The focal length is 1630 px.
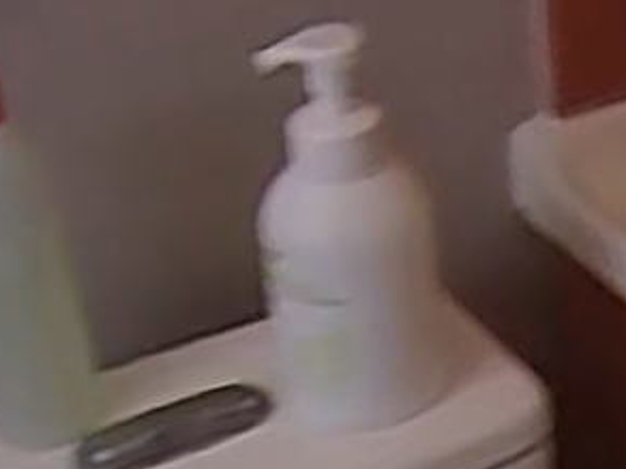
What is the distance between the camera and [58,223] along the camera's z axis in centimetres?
86.1

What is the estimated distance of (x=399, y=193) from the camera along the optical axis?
828 mm

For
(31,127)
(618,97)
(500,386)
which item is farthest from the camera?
(618,97)

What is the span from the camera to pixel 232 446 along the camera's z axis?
871 millimetres

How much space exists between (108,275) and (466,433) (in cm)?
21.2

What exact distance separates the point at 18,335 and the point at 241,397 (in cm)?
12.6

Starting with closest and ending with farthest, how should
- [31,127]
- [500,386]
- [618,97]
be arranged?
[31,127] → [500,386] → [618,97]

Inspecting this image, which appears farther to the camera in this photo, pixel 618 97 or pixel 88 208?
pixel 618 97

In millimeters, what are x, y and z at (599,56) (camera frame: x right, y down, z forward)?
(181, -113, 1023)

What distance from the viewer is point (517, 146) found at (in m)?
1.034

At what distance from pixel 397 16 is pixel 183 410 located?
28.9 cm

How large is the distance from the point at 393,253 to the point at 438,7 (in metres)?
0.255

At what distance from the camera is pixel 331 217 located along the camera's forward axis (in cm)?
82.5

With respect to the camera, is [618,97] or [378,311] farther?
[618,97]

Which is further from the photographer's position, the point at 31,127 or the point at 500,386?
the point at 500,386

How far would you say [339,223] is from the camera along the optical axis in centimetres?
82.7

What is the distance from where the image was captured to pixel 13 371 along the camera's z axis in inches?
36.45

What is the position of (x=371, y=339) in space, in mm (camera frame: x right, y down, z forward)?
(31, 54, 854)

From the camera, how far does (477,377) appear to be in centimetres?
88.0

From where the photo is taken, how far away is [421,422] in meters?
0.871

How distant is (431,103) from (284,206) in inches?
11.31

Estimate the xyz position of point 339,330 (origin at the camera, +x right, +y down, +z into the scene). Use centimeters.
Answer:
(1.4, 5.0, 84.8)

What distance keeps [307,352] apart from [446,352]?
3.07 inches
